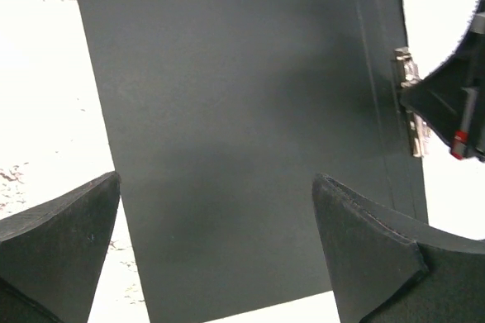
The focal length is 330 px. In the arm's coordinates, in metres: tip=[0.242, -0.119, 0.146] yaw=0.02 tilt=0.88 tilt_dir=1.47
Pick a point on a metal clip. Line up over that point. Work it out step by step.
Metal clip: at (407, 68)
Spot straight below the gripper: (200, 161)
Error right in the picture ~ 0.185 m
Error up in the picture ~ 0.081 m
Picture right, in the arm's axes = (cos(yaw), sin(yaw)) = (cos(0.02), sin(0.02)) = (1.000, 0.020)
Picture up, in the arm's axes = (-sin(yaw), cos(yaw)) = (-0.020, 1.000)
Move = error right * picture right + error up * picture up = 0.185 * (1.000, 0.020) + 0.081 * (-0.020, 1.000) = (0.183, 0.085) m
New position = tip + move = (0.242, -0.119) + (0.183, 0.085) = (0.425, -0.034) m
Length of the move = sqrt(0.183**2 + 0.085**2) = 0.202 m
Lined up before moving (within 0.02 m)? 0.202 >= 0.02, so no
